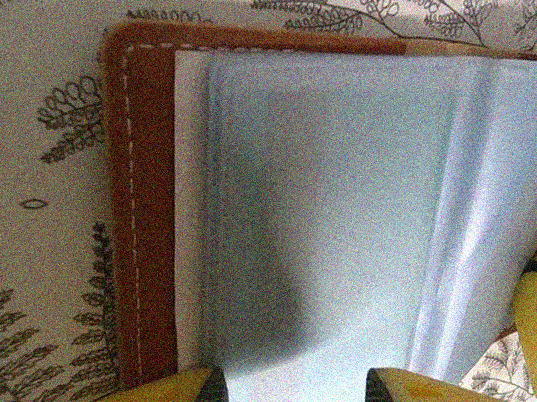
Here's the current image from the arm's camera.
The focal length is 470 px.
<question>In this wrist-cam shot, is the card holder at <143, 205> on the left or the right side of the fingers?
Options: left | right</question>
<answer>left</answer>
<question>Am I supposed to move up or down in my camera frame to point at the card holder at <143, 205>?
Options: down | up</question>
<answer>up</answer>
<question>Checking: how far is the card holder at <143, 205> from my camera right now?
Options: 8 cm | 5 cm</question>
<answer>8 cm</answer>
